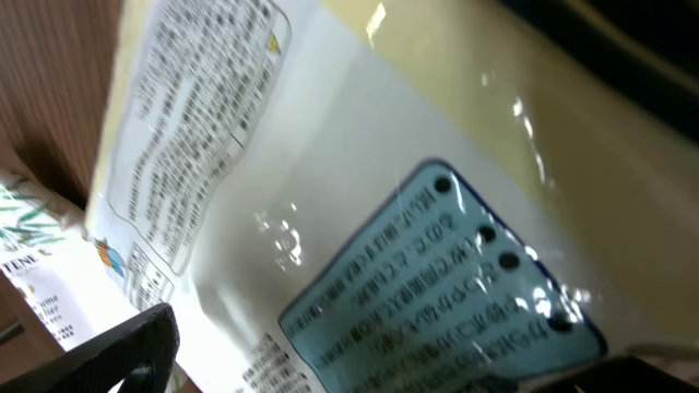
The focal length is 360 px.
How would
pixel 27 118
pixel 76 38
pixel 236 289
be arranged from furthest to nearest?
pixel 27 118 → pixel 76 38 → pixel 236 289

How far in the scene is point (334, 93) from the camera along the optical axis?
5.8cm

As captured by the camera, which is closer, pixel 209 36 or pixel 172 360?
pixel 209 36

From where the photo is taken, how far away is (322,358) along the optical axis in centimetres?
7.9

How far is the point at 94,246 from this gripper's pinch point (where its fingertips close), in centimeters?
9.9

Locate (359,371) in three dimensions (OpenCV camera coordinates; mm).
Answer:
(3, 36, 73)

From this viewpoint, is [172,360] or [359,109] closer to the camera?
[359,109]

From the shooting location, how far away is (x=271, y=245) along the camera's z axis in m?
0.077

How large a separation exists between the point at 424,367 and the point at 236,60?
0.220ft

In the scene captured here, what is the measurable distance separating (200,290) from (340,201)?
62 mm

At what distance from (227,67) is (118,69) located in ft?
0.137

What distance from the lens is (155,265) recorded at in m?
0.111

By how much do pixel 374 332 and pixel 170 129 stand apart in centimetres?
6.7

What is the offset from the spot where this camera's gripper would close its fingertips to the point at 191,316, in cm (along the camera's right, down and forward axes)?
(-4.8, 0.3, 1.6)

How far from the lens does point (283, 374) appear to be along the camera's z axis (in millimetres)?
92

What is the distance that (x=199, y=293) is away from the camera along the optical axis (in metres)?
0.102

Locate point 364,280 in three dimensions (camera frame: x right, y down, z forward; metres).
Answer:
(0.003, 0.015, 0.064)

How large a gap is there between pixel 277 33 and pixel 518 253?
0.171ft

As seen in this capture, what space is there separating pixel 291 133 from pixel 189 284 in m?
0.064

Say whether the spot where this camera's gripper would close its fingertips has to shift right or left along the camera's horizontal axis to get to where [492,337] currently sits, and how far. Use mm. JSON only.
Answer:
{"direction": "right", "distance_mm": 23}

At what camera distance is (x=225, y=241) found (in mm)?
86

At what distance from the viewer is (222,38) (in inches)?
2.69

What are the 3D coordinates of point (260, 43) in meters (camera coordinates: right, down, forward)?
(-0.015, -0.027, 0.063)

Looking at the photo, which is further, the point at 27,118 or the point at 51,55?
the point at 27,118

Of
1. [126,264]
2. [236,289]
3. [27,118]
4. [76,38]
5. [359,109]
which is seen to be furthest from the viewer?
[27,118]

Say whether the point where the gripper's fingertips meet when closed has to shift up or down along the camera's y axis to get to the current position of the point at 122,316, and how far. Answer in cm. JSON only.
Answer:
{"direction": "down", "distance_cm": 4.0}

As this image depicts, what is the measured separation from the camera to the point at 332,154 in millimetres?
62
